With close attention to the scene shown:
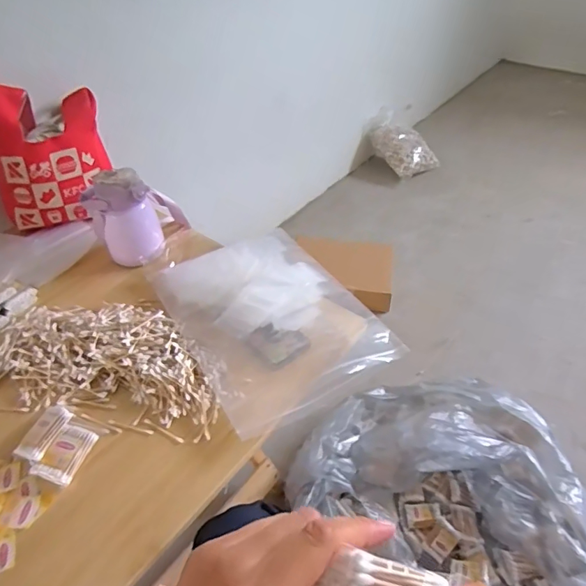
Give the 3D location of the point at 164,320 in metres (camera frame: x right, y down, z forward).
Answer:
(-0.209, 0.045, 0.778)

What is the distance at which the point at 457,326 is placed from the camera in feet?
4.836

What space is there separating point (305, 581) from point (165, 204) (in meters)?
0.820

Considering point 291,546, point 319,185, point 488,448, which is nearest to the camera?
point 291,546

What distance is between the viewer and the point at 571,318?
1621 millimetres

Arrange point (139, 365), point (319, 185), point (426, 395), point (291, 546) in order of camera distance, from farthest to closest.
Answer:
1. point (319, 185)
2. point (426, 395)
3. point (139, 365)
4. point (291, 546)

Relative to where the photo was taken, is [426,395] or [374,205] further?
[374,205]

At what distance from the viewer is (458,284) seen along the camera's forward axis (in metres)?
1.623

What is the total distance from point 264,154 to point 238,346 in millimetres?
1254

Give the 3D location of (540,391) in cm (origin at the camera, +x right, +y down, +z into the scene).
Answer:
(68.5, 27.3, 132.0)

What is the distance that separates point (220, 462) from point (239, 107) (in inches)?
54.37

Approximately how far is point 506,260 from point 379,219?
1.552 ft

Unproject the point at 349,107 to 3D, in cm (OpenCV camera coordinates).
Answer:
(22.9, -76.0, 194.8)

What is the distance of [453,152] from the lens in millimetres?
2165

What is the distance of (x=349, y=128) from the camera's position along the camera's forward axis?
6.558 ft

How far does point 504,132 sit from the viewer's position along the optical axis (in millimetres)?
2244

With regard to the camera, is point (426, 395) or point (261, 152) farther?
point (261, 152)

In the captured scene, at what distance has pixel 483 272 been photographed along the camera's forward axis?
1722 millimetres

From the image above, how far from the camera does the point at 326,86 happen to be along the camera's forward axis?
72.48 inches

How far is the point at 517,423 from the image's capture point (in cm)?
111.0

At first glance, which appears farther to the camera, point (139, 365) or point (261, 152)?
point (261, 152)

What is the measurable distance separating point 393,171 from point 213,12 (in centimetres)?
95.6

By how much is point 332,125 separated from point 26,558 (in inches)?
69.67
